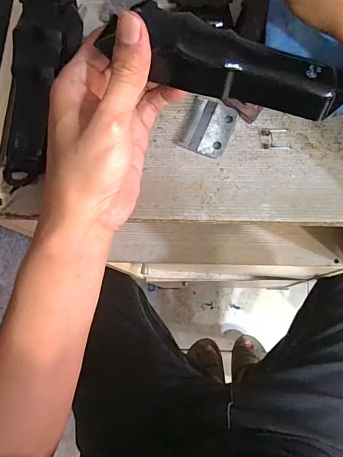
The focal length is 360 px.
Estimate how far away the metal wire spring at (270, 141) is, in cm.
28.8
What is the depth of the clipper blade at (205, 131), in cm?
29.3
